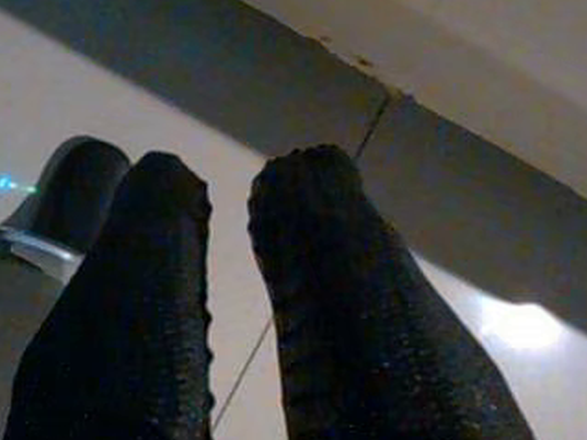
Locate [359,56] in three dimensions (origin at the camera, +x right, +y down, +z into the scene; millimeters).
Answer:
(51, -129, 579)

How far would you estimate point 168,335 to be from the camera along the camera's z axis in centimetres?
6.6

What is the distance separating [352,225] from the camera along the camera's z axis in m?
0.079

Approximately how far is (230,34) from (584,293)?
1.245ft

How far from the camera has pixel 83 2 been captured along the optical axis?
1.875 feet

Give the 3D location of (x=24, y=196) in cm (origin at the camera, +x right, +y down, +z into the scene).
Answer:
(-22.3, -1.9, 58.9)

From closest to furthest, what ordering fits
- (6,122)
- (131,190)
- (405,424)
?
(405,424)
(131,190)
(6,122)

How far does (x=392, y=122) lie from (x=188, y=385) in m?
0.584

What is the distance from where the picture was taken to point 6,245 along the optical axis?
0.866 ft

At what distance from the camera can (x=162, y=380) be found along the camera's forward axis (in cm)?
6.3

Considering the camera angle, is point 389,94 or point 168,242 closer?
point 168,242

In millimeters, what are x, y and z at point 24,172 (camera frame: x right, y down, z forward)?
(-221, -39, 584)

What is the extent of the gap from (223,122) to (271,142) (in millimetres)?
43

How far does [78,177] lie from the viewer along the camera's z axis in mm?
585

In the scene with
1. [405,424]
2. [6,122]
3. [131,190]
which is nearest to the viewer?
[405,424]

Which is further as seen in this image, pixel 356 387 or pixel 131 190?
pixel 131 190

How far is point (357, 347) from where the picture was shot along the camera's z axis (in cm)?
6.8

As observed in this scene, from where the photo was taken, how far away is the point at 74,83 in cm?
57.7

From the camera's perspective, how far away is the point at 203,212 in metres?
0.092

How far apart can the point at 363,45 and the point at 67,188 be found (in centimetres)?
26.1

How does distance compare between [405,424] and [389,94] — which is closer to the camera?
[405,424]

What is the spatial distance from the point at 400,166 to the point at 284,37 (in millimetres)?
146

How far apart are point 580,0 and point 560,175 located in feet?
1.109
